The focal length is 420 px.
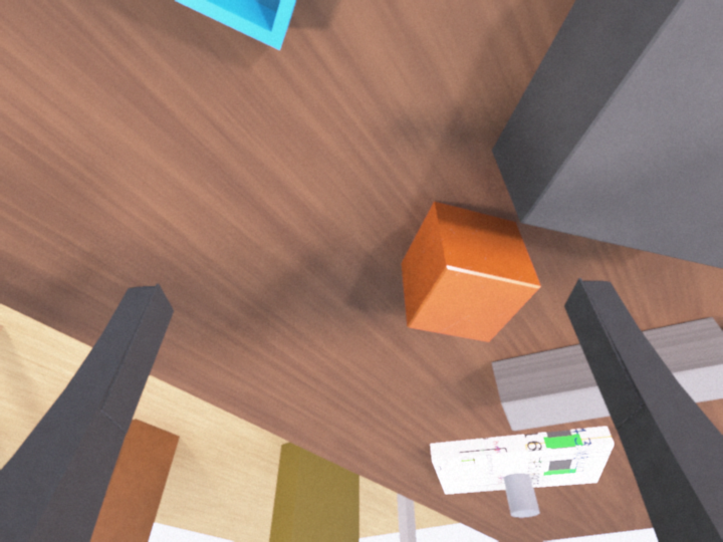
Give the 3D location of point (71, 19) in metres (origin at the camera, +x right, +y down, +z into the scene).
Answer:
(-0.108, -0.093, 0.156)

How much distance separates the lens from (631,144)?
134mm

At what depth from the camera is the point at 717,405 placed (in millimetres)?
388

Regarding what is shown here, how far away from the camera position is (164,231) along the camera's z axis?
23.2 centimetres

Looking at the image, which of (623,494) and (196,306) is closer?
(196,306)

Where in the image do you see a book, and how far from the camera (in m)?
[522,456], 0.434 m

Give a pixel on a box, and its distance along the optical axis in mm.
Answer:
(625, 129), 131 mm

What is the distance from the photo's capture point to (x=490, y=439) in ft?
1.451

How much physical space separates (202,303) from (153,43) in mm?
162

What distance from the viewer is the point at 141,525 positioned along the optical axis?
7.496 feet

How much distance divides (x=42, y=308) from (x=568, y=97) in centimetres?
32.8

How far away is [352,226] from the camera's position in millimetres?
229

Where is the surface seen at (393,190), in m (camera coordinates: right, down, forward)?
(0.016, -0.041, 0.212)

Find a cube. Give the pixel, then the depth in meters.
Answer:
(466, 273), 0.187 meters

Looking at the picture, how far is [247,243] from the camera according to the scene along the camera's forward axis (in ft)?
0.783

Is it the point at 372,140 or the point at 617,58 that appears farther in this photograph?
the point at 372,140

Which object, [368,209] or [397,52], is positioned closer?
[397,52]

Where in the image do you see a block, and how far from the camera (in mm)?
(573, 386), 294 mm

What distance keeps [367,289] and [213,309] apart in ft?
0.346

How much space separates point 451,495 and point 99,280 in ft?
1.769

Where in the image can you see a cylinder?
(520, 495)

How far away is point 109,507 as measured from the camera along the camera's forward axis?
86.40 inches
